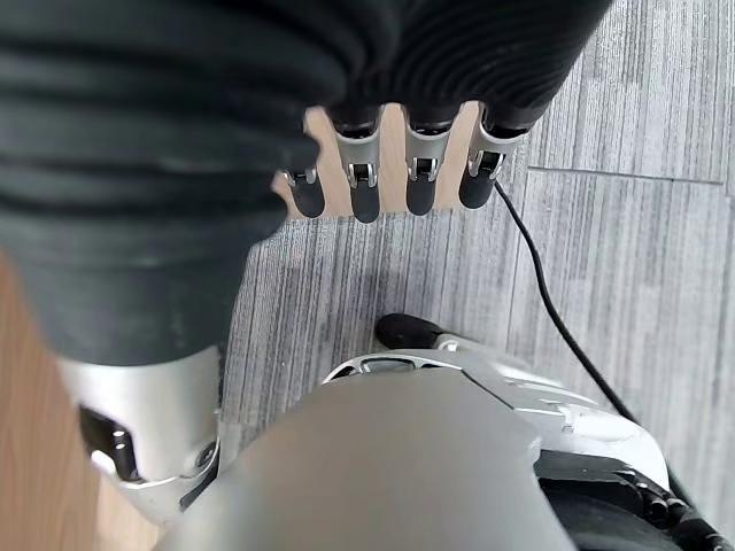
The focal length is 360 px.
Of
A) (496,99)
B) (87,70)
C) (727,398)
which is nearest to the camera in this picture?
(87,70)

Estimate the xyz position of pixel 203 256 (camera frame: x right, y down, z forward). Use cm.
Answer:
(-2.4, -0.6, 6.0)

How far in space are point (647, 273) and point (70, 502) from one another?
34.62 inches

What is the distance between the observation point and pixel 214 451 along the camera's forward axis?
3.51 inches

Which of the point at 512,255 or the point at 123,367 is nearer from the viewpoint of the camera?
the point at 123,367

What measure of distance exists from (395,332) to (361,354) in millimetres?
69

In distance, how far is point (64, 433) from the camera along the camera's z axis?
510 mm

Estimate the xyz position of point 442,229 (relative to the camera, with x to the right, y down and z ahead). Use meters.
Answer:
(0.142, -0.097, 0.548)

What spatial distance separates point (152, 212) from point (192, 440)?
0.178ft

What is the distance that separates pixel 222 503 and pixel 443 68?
0.354 ft

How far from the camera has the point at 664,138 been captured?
519 millimetres

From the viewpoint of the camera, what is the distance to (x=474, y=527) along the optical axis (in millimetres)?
71

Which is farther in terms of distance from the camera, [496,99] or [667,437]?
[667,437]

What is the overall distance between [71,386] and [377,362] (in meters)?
0.142

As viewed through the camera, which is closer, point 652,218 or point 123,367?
point 123,367

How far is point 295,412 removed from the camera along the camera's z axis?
11.9cm

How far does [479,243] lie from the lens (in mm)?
542

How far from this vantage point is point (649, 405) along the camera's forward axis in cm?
50.4

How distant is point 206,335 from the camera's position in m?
0.070

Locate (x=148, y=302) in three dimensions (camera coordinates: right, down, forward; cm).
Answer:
(-3.2, 0.2, 5.8)

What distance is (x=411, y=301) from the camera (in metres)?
0.547

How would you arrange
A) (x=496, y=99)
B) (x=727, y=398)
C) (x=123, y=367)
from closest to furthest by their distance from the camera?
(x=123, y=367) → (x=496, y=99) → (x=727, y=398)

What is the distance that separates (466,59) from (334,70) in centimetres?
2.8
